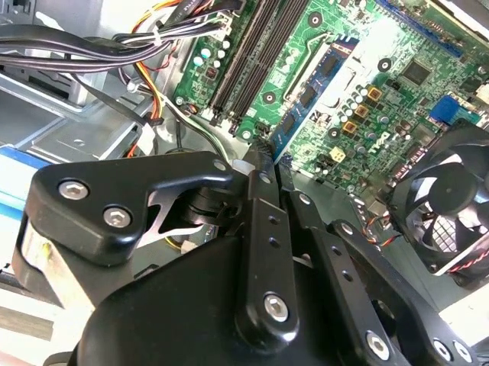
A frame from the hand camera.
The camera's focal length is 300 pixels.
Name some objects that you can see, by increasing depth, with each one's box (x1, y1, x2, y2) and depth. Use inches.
- black cable bundle: [0, 14, 222, 73]; 7.3 in
- black cooling fan: [388, 120, 489, 287]; 8.7 in
- green motherboard: [174, 0, 489, 195]; 11.5 in

